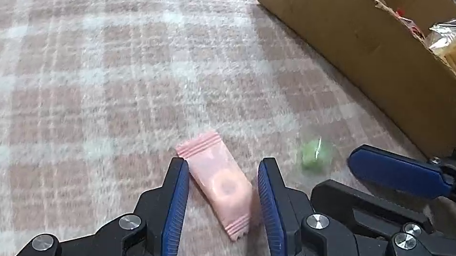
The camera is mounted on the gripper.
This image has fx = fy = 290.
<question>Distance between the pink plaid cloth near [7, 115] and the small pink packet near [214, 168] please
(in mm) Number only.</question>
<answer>99</answer>
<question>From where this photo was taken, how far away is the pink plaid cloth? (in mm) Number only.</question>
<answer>108</answer>
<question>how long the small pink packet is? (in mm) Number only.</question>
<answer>45</answer>
